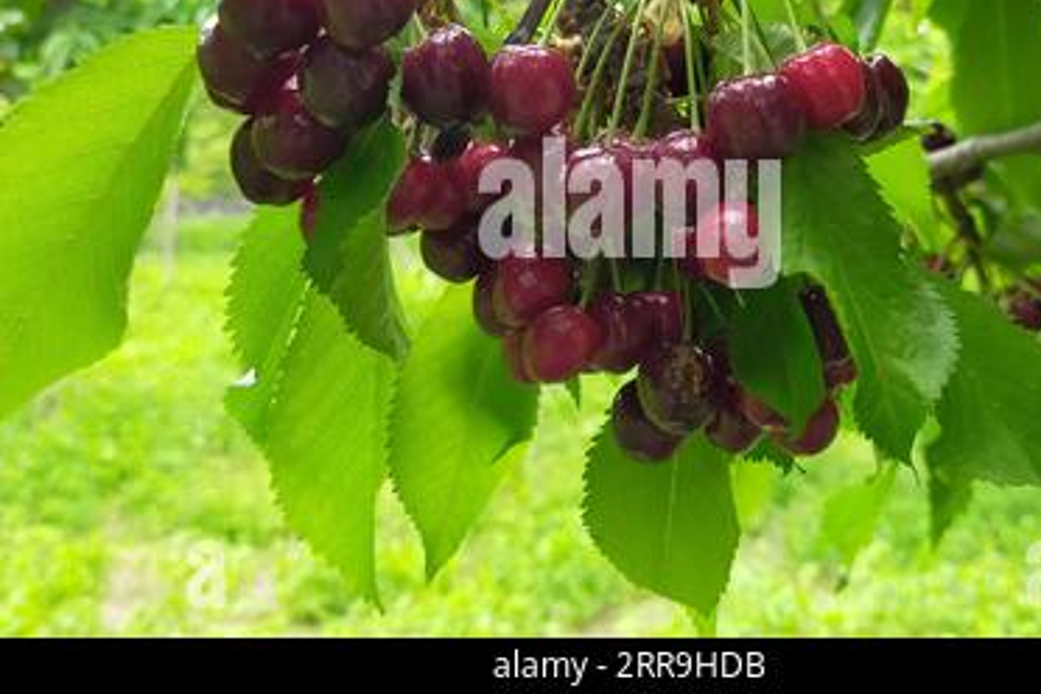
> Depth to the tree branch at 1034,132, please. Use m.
0.895 m
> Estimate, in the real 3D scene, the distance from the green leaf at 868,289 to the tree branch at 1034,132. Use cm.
44.9 cm
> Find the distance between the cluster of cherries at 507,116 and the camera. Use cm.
47.8 cm
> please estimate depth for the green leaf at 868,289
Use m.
0.465 m
